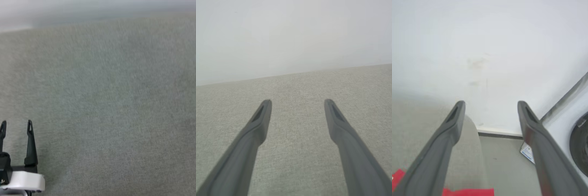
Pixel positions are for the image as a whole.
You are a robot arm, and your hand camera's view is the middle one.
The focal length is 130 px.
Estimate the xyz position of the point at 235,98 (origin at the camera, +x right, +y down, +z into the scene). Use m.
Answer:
(-0.131, 0.001, 0.306)

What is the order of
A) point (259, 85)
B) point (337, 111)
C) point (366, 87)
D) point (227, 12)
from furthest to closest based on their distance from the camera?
1. point (227, 12)
2. point (259, 85)
3. point (366, 87)
4. point (337, 111)

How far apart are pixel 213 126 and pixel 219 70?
423 mm

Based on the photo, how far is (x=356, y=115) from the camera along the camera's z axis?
217mm

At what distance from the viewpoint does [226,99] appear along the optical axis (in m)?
0.309

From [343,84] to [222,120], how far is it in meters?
0.261

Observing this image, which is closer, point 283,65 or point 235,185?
point 235,185

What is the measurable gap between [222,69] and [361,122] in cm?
58.1

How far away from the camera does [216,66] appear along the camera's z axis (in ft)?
1.877

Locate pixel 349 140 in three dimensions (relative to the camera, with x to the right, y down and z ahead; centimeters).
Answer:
(2.9, 2.2, 6.8)

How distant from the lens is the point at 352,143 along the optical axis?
0.218 ft

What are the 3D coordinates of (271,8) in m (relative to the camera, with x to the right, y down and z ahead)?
(-0.080, -0.313, 0.457)

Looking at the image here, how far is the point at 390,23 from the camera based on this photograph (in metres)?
0.496

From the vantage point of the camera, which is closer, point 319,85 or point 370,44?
point 319,85

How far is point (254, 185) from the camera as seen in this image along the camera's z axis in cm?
15.4

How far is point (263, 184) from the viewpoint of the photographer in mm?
154

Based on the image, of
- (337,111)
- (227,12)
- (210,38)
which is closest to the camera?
(337,111)

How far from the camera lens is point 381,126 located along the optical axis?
19.3cm

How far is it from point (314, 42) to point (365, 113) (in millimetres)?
403

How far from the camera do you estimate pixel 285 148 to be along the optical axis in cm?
18.5

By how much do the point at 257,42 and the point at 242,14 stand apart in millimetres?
105

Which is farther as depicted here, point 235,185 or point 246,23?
point 246,23

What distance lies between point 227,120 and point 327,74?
270 mm
